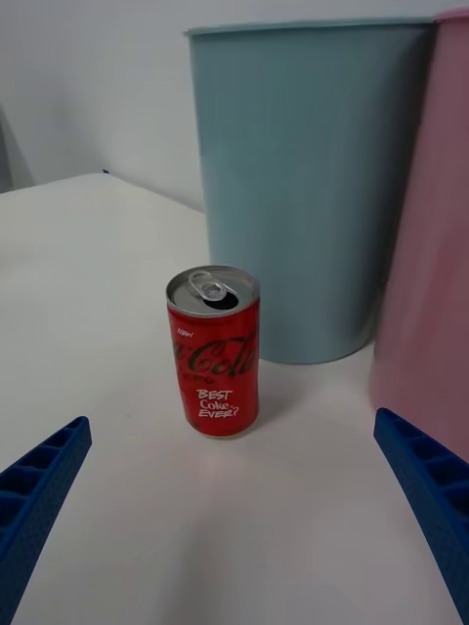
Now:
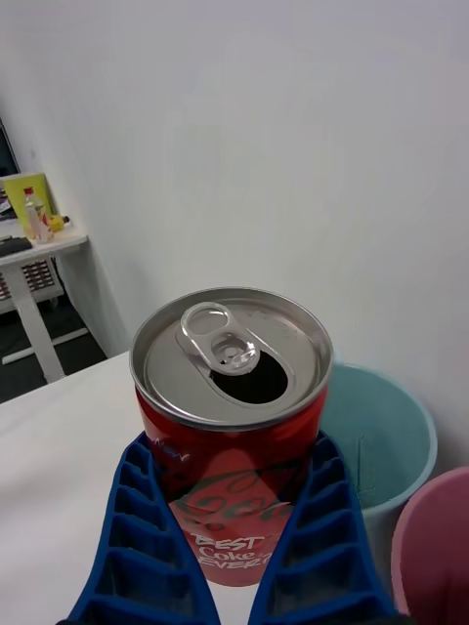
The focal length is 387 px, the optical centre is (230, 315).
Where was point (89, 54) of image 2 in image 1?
out of view
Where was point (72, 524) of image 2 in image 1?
out of view
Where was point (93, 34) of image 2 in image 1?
out of view
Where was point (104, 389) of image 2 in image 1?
[22, 207]
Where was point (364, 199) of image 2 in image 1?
out of view
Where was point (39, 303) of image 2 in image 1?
out of view
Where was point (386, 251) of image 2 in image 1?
out of view
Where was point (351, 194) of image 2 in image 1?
out of view
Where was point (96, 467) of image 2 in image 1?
[15, 258]
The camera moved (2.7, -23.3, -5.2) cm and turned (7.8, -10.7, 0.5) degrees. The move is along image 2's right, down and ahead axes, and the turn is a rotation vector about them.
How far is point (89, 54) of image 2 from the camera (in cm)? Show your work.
In image 1: out of view, so can't triangulate
Depth by eye ~ 77.4 cm
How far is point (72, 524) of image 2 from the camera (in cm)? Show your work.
In image 1: out of view, so can't triangulate
Depth by eye ~ 49.9 cm
